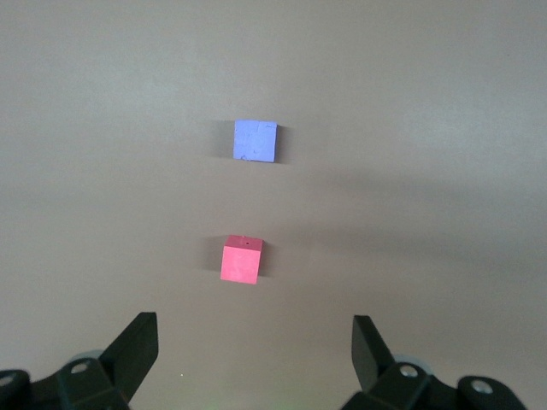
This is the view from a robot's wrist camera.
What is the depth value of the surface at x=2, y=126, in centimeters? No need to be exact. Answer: approximately 55 centimetres
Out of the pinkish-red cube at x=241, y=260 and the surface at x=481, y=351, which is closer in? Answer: the pinkish-red cube at x=241, y=260
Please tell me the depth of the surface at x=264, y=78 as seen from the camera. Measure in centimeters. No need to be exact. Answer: approximately 53 centimetres
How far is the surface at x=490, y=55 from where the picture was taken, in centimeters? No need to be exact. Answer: approximately 52 centimetres
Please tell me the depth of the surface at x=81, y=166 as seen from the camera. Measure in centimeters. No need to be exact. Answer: approximately 57 centimetres
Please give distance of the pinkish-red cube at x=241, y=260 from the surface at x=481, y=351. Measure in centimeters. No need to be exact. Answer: approximately 51 centimetres
